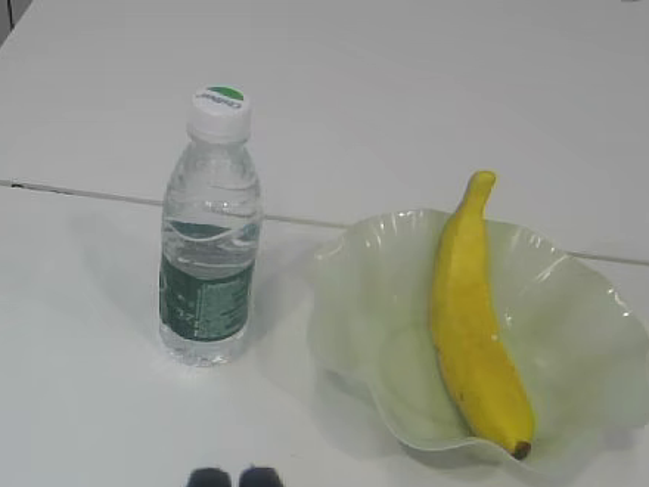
the bottle at pixel [211, 220], width
[cm] Round it. Say it as you would aloud. five centimetres
What depth does the camera see the green label at pixel [205, 310] at? [cm] Round it. Say it as you would aloud. forty-three centimetres
